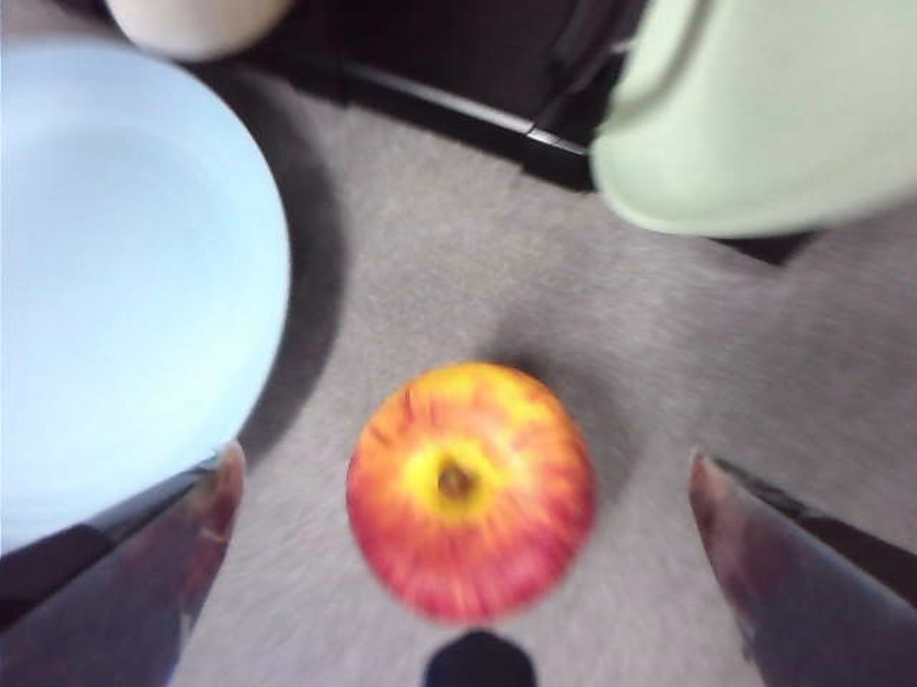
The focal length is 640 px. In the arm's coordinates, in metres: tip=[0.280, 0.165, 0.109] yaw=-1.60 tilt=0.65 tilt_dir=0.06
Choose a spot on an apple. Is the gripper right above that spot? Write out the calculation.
Apple: pixel (472, 488)
Where the gripper would land: (476, 477)
Gap right in the image ≈ -0.001 m
Gap up in the image ≈ -0.003 m
Image right, in the arm's axes = (cos(yaw), sin(yaw)) = (cos(-1.60), sin(-1.60)) = (-0.029, -1.000)
Image up, in the arm's axes = (-sin(yaw), cos(yaw)) = (1.000, -0.029)
Move = gap right * image right + gap up * image up = -0.001 * (-0.029, -1.000) + (-0.003) * (1.000, -0.029) = (-0.003, 0.001) m
Target = tip + move = (0.280, 0.165) + (-0.003, 0.001) = (0.277, 0.166) m
Length of the move = sqrt((-0.003)^2 + 0.001^2) = 0.003 m
Lined up (within 0.02 m)? 0.003 < 0.02, so yes
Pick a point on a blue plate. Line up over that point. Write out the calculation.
Blue plate: pixel (122, 274)
Where the gripper would land: (476, 477)
Gap right in the image ≈ -0.137 m
Gap up in the image ≈ 0.078 m
Image right, in the arm's axes = (cos(yaw), sin(yaw)) = (cos(-1.60), sin(-1.60)) = (-0.029, -1.000)
Image up, in the arm's axes = (-sin(yaw), cos(yaw)) = (1.000, -0.029)
Move = gap right * image right + gap up * image up = -0.137 * (-0.029, -1.000) + 0.078 * (1.000, -0.029) = (0.082, 0.135) m
Target = tip + move = (0.280, 0.165) + (0.082, 0.135) = (0.362, 0.300) m
Length of the move = sqrt(0.082^2 + 0.135^2) = 0.158 m
Lined up before the move (within 0.02 m)? 0.158 >= 0.02, so no
